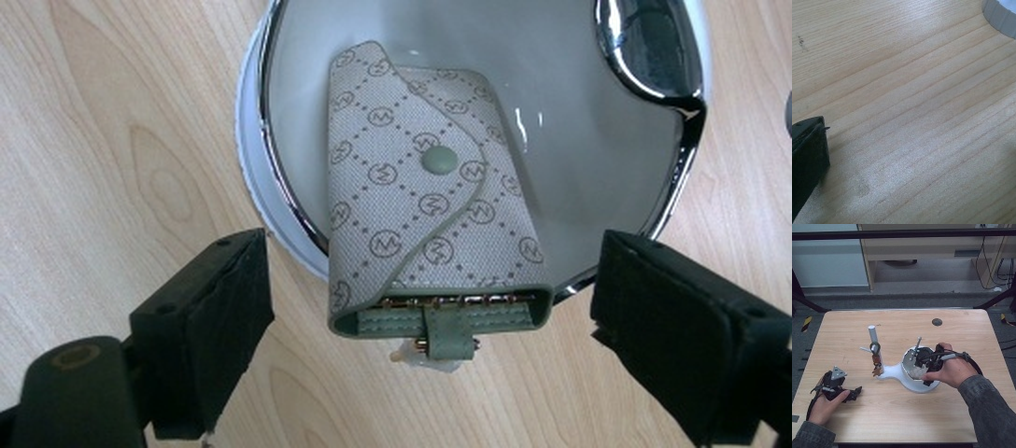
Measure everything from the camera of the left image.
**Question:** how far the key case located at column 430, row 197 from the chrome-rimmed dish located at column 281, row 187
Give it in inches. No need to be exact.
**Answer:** Roughly 2 inches

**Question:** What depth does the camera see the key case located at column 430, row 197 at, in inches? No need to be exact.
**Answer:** Roughly 5 inches

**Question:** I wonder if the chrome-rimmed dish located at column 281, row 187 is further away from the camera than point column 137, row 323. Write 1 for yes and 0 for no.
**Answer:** 1

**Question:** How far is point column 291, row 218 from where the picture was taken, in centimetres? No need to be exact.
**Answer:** Roughly 18 centimetres

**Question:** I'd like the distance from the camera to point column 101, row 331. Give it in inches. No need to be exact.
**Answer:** Roughly 7 inches

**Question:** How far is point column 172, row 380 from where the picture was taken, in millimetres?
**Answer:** Roughly 66 millimetres

